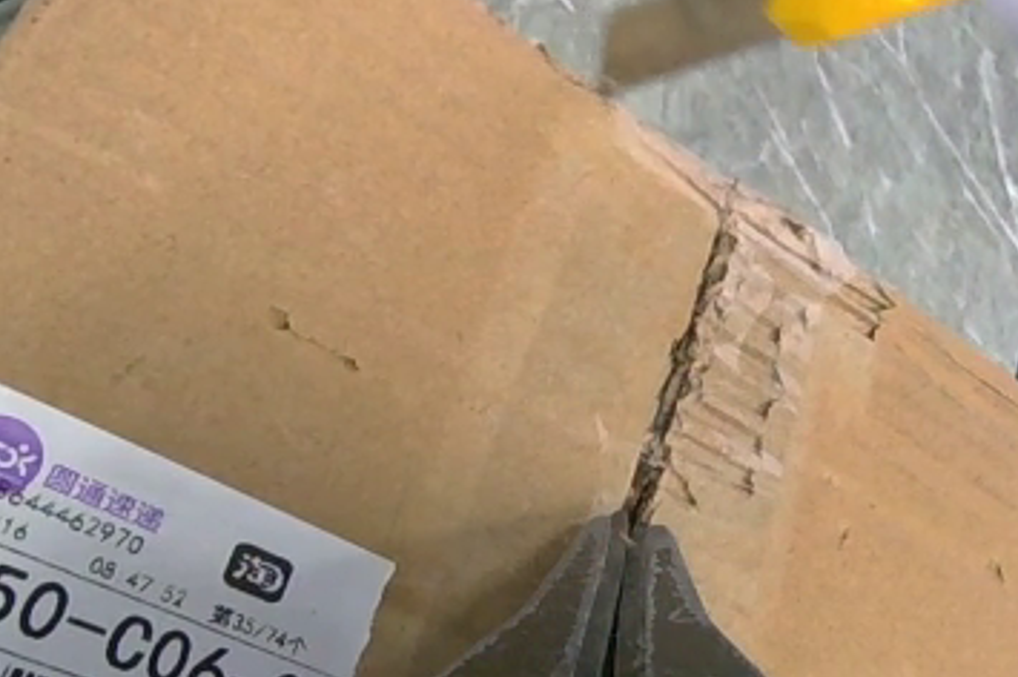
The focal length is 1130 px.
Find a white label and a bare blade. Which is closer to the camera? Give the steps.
White label: pixel (30, 572), depth ≈ 10.7 cm
Bare blade: pixel (686, 27), depth ≈ 16.2 cm
Comparison: 10.7 < 16.2
Closer: white label
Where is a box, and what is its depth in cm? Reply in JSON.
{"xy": [259, 205], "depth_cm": 13.2}
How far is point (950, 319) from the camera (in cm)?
53.7
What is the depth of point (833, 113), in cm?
52.8
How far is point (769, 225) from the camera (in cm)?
18.2
